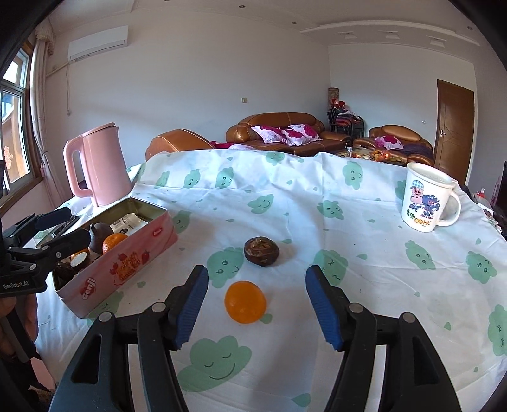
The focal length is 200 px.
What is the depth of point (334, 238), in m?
0.25
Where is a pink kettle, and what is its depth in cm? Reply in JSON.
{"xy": [103, 162], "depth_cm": 37.9}
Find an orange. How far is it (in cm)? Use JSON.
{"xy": [245, 301], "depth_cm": 15.0}
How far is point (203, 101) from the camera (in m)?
2.27
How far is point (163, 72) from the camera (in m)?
1.75
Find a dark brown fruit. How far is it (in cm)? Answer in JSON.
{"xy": [261, 251], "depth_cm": 21.5}
